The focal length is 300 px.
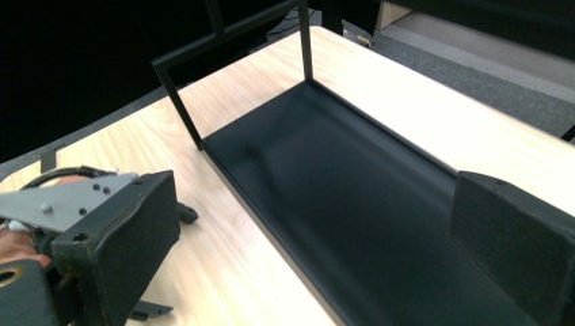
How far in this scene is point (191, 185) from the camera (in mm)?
338

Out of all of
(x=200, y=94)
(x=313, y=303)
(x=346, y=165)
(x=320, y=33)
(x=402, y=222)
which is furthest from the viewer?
(x=320, y=33)

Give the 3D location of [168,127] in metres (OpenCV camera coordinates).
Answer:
(-0.165, -0.050, 0.410)

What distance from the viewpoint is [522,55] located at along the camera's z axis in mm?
1458

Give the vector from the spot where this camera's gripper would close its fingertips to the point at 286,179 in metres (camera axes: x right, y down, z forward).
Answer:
(-0.009, 0.012, 0.210)

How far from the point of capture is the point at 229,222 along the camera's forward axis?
0.301 meters

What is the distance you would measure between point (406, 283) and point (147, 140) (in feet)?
1.148

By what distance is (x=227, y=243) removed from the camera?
0.937 feet

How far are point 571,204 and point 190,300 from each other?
0.358 metres

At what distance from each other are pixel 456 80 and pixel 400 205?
1.356 m

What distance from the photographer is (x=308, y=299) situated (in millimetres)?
245

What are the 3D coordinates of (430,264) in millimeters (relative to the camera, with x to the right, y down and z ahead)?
(123, 87, 251)

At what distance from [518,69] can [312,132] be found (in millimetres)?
1523

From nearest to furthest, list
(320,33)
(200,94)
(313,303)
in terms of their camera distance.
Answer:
(313,303), (200,94), (320,33)

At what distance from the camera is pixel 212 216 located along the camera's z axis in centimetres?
30.7

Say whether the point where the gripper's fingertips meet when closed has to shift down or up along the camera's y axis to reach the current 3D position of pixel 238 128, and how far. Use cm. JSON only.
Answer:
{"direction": "up", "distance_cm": 5.1}

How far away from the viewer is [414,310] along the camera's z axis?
0.753 ft

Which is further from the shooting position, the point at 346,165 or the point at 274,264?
the point at 346,165

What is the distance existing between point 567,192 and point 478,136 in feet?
0.313

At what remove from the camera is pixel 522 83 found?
1.320m

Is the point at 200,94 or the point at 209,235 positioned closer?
the point at 209,235

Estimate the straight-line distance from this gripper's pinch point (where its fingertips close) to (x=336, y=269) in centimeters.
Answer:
17.0

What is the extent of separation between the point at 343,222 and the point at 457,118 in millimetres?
206

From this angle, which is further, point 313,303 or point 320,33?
point 320,33

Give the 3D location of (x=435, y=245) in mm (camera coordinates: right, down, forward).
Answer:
(132, 73, 261)

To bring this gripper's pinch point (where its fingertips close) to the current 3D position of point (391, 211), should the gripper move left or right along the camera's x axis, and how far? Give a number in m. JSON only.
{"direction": "right", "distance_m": 0.092}

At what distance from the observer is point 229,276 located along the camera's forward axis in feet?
0.866
